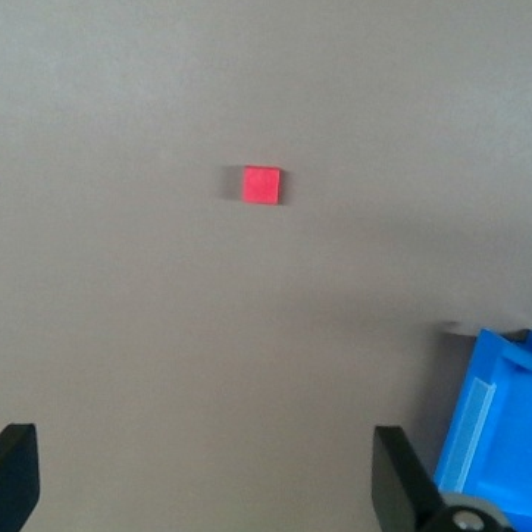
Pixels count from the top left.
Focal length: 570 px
Operator: For the next grasp on the small bright red cube, shift left or shift right?
Robot: right
Operator: In the eye-in-hand camera, how far vertically is the small bright red cube from the gripper's approach line?
Robot: 9 centimetres up in the tool frame.
Operator: Looking down the gripper's axis, how far ahead of the tips is the small bright red cube?
Robot: About 42 centimetres.
